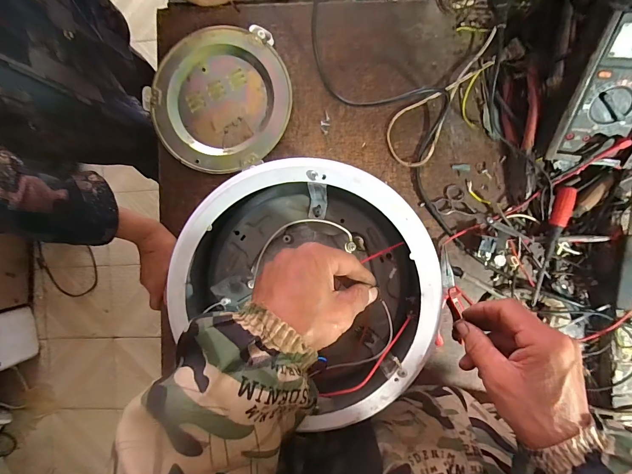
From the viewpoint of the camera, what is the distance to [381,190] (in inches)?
11.71

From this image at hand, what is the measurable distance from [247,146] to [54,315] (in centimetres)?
117.6

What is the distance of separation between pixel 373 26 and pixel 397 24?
0.04m

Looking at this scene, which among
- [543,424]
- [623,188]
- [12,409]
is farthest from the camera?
[12,409]

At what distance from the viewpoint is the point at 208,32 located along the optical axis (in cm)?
48.0

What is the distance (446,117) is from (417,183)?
0.10m

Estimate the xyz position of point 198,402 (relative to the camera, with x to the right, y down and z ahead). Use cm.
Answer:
(-7.7, 10.8, 21.9)

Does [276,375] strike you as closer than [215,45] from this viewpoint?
Yes

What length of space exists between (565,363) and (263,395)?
0.730ft

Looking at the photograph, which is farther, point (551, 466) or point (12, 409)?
point (12, 409)

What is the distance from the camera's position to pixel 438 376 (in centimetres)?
49.3

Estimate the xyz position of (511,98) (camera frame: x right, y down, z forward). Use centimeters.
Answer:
(27.1, -19.2, 46.3)

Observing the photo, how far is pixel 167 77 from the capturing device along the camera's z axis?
19.04 inches

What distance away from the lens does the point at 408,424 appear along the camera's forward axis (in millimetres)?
338

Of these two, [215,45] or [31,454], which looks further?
[31,454]

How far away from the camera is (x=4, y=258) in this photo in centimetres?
105.8

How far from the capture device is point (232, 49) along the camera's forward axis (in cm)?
48.0

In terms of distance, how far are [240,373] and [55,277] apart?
1.31 m

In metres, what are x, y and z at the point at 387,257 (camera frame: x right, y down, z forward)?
(0.076, 0.022, 0.355)

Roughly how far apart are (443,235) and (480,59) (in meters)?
0.25

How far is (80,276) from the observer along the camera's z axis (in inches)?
47.55

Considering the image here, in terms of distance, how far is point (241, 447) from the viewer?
0.23m

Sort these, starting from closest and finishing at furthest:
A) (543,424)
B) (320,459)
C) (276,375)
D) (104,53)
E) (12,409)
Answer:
(276,375), (543,424), (320,459), (104,53), (12,409)
